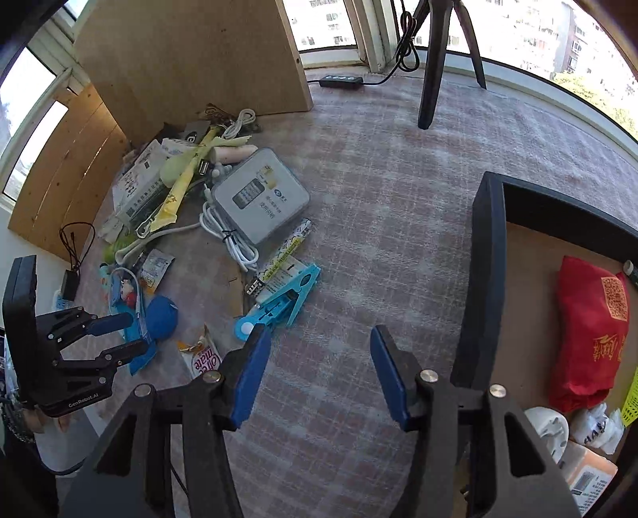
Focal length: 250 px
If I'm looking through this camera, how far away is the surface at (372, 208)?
approx. 0.204 m
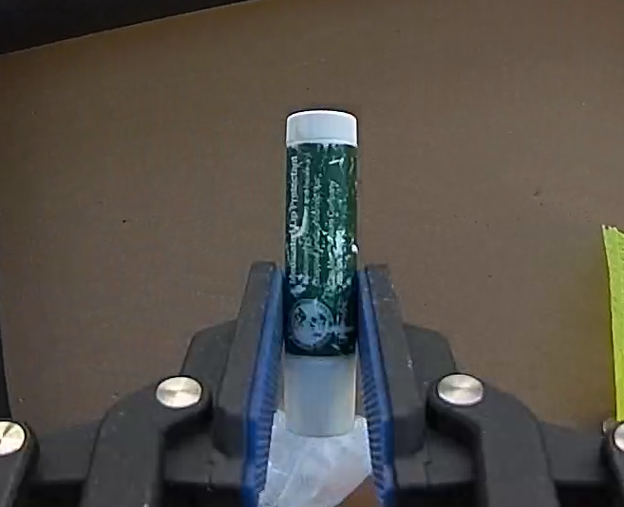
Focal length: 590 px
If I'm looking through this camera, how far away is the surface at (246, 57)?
approx. 0.186 m
